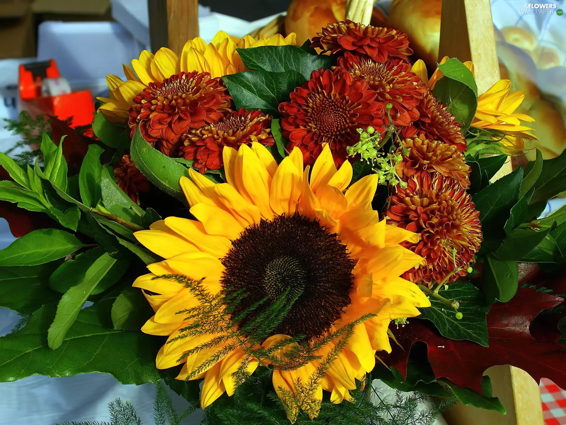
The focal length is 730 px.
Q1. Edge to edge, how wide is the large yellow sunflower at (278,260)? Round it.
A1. 16 cm.

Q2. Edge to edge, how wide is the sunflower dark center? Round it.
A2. 7 cm.

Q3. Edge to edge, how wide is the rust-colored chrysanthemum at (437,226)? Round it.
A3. 6 cm.

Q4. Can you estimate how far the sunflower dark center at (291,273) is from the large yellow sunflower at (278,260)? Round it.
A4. 1 cm.

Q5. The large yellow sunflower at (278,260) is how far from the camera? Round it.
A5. 41 cm.

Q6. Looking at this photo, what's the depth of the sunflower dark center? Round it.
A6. 41 cm.

